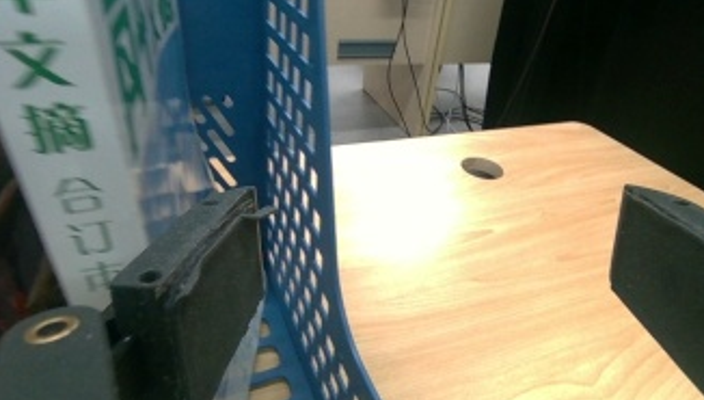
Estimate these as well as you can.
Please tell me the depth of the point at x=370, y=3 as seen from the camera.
Approximately 151.5 cm.

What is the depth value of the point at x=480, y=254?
The camera is 39.9 cm from the point at x=480, y=254.

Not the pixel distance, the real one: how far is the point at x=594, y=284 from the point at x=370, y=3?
Somewhere around 135.1 cm.

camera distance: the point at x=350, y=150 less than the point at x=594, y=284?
No.

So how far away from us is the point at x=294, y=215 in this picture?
25.5 cm, roughly.

